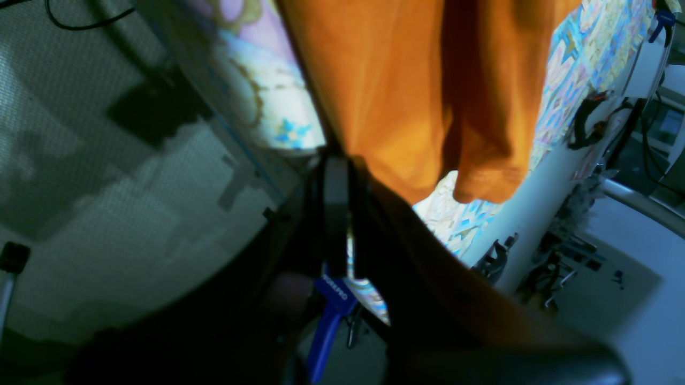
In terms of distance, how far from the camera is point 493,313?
55 mm

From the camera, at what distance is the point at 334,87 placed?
0.338ft

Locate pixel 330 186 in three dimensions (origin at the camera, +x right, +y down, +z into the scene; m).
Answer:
(-0.004, -0.002, 0.097)

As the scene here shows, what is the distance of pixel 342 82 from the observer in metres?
0.102

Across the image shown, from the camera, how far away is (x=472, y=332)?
0.051 metres

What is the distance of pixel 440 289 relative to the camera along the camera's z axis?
61 mm

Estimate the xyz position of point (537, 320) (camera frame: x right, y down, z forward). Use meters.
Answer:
(0.037, 0.024, 0.055)

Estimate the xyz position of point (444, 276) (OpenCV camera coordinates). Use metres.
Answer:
(0.023, 0.018, 0.065)

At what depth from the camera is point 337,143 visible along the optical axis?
0.117 m

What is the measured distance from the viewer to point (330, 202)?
3.69 inches

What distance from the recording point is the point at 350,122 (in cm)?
11.0

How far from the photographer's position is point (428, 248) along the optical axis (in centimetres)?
7.3
